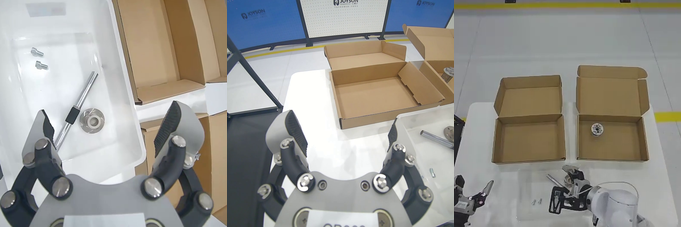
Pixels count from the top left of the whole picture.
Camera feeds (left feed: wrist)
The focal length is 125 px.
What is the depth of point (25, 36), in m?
0.234
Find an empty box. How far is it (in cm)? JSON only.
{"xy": [152, 39], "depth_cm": 35.2}
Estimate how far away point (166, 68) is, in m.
0.371
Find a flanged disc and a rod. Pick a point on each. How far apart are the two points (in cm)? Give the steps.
Flanged disc: at (92, 121), depth ≈ 27.2 cm
Rod: at (81, 99), depth ≈ 26.6 cm
Gap in the image plane ≈ 5.4 cm
Depth gap = 27.2 - 26.6 = 0.6 cm
Total distance = √(gap in the image plane² + depth gap²) = √(5.4² + 0.6²) = 5.4 cm
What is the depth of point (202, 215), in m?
0.056
